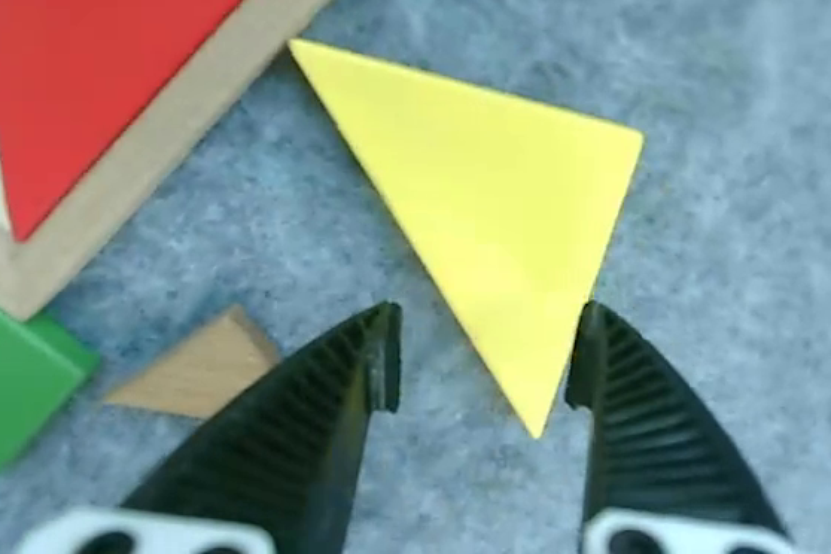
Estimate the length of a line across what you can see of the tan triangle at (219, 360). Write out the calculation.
Real size ≈ 2.8 cm
Endpoints: (150, 410), (261, 331)
Size in the image = √((261 - 150)² + (410 - 331)²) = 136 px
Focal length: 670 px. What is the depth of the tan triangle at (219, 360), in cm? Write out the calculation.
Depth = focal length × real size / size in the image = 670 × 2.8 / 136 = 13.8 cm
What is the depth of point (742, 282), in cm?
14.5
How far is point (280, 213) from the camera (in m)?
0.140
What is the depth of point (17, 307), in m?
0.136
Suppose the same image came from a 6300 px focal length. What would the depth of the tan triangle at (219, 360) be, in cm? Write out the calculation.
Depth = focal length × real size / size in the image = 6300 × 2.8 / 136 = 129.7 cm
